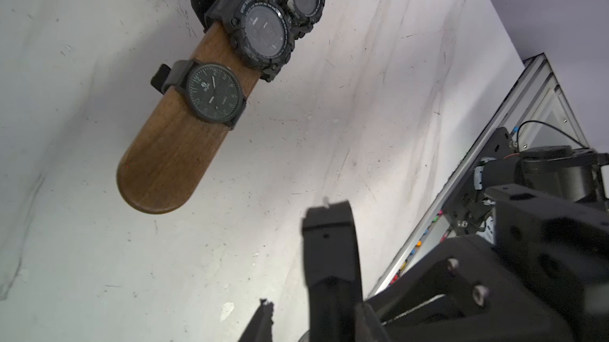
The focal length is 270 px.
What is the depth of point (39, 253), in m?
0.22
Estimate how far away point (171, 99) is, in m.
0.19
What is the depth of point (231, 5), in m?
0.20
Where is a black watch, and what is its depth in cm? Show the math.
Pixel: (208, 85)
Endpoints: (189, 108), (219, 63)
Span in pixels = sqrt((219 - 189)**2 + (108 - 63)**2) = 54 px
Actual span ~ 3.8 cm
Distance from the camera = focal length * actual span / span in pixels = 270 * 3.8 / 54 = 19.0 cm
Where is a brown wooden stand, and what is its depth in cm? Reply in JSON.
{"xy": [165, 161], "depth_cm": 18.6}
